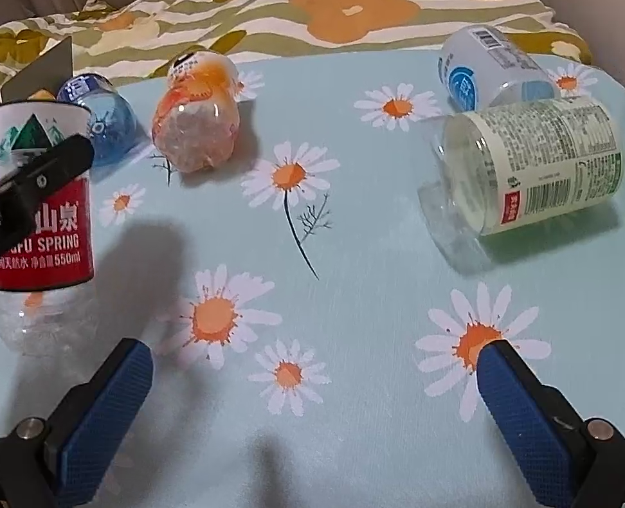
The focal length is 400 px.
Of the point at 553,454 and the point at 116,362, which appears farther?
the point at 116,362

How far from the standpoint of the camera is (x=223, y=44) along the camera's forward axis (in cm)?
72.9

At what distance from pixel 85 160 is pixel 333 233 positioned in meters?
0.14

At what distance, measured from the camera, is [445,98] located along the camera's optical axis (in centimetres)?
26.7

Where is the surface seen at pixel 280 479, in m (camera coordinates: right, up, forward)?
(-0.014, -0.098, 0.151)

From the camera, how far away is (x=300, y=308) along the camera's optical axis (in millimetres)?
197

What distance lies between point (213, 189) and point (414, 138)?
0.14m

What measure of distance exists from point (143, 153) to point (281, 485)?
0.27 metres

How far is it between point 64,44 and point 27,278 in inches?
37.45

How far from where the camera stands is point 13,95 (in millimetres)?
631

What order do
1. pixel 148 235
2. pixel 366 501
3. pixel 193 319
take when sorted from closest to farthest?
pixel 366 501, pixel 193 319, pixel 148 235

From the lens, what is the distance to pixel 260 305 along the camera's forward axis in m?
0.20

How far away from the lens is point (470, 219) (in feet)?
0.64

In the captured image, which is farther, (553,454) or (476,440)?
(476,440)

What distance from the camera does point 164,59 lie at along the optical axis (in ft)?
2.71

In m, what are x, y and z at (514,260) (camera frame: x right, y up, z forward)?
(0.105, -0.005, 0.187)

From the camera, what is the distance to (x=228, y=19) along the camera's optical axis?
2.688ft

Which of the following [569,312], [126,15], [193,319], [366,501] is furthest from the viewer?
[126,15]

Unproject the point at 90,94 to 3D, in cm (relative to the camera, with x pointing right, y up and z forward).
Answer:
(-17.7, 12.5, 26.1)

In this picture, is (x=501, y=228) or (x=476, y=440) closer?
(x=476, y=440)

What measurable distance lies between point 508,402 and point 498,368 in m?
0.01

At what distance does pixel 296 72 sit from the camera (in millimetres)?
319

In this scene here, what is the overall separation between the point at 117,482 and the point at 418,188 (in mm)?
232
